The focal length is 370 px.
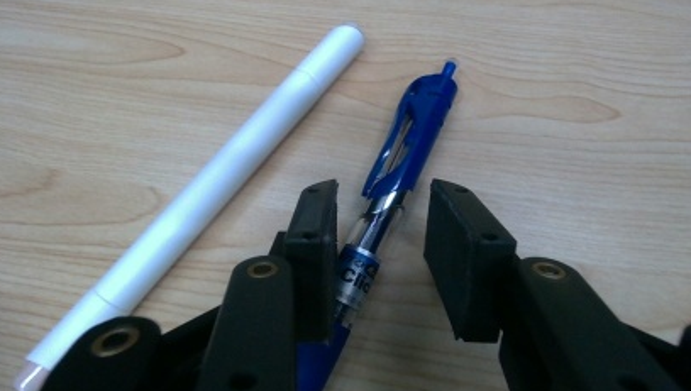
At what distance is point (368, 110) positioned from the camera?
0.13 metres

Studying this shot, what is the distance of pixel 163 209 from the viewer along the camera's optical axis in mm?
122

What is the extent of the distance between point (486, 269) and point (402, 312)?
40mm

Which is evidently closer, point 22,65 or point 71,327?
point 71,327

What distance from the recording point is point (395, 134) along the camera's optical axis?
103 mm

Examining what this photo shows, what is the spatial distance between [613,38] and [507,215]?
3.40 inches

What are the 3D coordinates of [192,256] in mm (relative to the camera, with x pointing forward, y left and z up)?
(115, 48, -19)

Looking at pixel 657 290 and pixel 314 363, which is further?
pixel 657 290

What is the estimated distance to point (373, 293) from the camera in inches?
4.21

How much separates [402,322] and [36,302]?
0.365ft

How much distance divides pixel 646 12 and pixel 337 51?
121mm

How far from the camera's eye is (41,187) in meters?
0.13

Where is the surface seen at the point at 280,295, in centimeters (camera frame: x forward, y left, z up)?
(6.2, 1.1, -1.7)

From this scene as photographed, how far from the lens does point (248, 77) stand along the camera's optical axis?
0.14 meters

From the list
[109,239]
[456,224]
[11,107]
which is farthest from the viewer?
[11,107]

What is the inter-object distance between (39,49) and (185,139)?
0.281ft

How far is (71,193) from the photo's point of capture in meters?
0.13

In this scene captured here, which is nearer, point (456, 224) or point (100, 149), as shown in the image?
point (456, 224)

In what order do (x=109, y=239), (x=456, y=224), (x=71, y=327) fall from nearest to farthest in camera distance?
1. (x=456, y=224)
2. (x=71, y=327)
3. (x=109, y=239)

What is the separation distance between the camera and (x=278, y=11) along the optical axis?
6.07 inches

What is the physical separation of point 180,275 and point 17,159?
81mm

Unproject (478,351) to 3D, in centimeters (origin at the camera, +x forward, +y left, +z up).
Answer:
(9.9, -3.6, -4.2)

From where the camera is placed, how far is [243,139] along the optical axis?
0.12 metres
